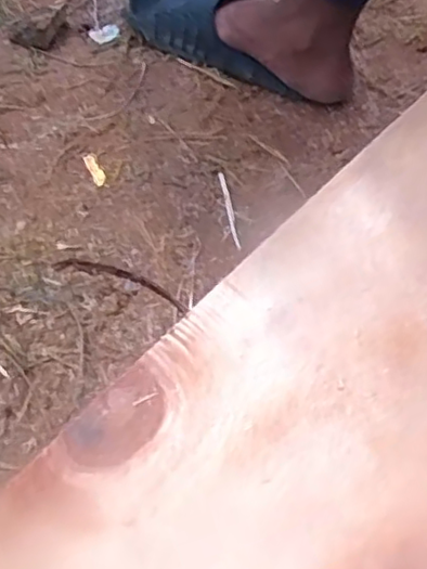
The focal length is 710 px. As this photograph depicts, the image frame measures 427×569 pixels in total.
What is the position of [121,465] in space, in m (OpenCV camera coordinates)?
(-0.047, 0.091, 0.372)

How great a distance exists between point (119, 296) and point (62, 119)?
260 millimetres

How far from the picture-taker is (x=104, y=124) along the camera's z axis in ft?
2.56

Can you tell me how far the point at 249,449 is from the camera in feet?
1.23

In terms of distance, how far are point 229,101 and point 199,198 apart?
0.14 metres

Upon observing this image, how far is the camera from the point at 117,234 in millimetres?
699

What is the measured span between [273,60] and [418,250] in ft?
1.34

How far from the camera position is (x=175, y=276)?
2.222 ft

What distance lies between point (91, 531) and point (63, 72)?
2.068 ft

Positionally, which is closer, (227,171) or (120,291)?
(120,291)

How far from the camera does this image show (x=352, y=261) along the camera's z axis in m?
0.43

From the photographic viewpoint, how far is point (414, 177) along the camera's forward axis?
1.519ft

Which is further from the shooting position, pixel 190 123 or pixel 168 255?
pixel 190 123

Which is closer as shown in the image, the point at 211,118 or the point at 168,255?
the point at 168,255

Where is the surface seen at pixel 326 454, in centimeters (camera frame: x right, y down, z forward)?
(5.7, 8.5, 37.6)

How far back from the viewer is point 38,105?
0.81 meters

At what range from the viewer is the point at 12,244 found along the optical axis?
69.2 cm

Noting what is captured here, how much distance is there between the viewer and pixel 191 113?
0.78m

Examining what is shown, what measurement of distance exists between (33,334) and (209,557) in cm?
34.2

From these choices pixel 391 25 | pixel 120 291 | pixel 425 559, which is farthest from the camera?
pixel 391 25

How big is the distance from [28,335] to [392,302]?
13.89 inches

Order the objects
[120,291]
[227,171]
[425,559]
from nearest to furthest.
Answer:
[425,559], [120,291], [227,171]

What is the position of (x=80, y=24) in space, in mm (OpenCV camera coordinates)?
(-174, -340, 888)
